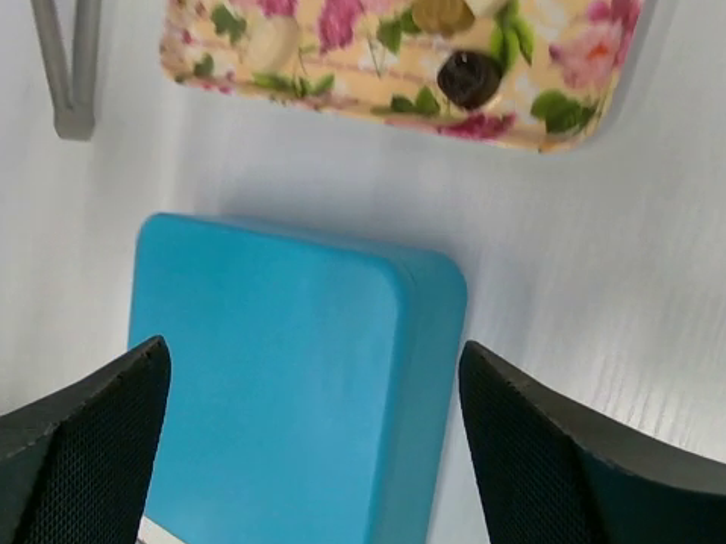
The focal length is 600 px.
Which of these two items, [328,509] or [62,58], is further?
[62,58]

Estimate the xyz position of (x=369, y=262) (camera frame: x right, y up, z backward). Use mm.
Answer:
(2, 4, -254)

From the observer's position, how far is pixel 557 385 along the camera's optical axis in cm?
27.7

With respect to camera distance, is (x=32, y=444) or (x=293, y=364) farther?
(x=293, y=364)

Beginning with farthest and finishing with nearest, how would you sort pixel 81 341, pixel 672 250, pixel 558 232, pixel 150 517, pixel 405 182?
1. pixel 81 341
2. pixel 150 517
3. pixel 405 182
4. pixel 558 232
5. pixel 672 250

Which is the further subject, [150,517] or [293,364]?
[150,517]

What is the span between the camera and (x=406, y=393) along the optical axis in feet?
0.852

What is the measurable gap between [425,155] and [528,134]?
55 millimetres

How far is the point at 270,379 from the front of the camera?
28.5 centimetres

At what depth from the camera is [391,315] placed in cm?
24.8

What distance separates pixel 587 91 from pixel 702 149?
52 mm

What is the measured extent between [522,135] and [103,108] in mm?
341

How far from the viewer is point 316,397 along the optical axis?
0.270m

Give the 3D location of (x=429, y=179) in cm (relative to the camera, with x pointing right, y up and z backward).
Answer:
(3.4, 4.7, -30.9)

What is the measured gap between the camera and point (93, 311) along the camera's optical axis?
478mm

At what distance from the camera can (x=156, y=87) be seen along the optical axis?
0.425 m

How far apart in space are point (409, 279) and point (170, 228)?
146mm

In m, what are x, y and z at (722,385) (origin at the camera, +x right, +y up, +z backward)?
(0.142, -0.045, -0.242)

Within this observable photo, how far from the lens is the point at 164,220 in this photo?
325 millimetres

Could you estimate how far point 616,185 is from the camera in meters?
0.261

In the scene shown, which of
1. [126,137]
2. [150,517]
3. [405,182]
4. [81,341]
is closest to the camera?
[405,182]

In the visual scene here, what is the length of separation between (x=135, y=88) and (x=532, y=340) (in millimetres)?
341
